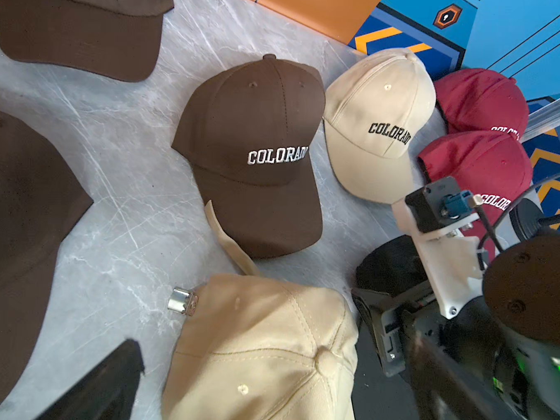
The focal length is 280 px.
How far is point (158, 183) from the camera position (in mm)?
310

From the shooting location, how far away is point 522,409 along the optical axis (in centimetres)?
17.3

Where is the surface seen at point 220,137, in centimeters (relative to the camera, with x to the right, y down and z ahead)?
(-6.4, -7.3, 29.4)

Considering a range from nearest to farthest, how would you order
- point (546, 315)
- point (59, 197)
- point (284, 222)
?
point (546, 315)
point (59, 197)
point (284, 222)

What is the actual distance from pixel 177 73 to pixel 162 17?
8.2 centimetres

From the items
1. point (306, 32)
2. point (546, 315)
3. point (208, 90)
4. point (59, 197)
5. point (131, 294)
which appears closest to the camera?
point (546, 315)

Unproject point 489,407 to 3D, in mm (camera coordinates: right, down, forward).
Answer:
(50, 44, 69)

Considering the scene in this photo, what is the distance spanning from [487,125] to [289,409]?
1.963 ft

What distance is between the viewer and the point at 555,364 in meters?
0.119

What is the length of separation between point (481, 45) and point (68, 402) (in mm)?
779

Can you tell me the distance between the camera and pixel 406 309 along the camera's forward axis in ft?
0.767

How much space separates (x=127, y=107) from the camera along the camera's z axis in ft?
1.050

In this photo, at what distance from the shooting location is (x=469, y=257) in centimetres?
21.3

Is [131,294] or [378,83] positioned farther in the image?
[378,83]

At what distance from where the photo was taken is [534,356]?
0.413 feet

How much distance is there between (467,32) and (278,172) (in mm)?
527

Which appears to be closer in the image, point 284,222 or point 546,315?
point 546,315

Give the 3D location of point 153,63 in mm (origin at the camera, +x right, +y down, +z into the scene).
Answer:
(-161, -176, 345)

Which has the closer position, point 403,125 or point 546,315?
point 546,315

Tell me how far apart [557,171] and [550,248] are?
32.59 inches

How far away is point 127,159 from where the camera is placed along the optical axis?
0.996 ft

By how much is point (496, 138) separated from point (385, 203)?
224 millimetres

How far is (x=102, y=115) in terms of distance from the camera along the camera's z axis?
1.001 feet
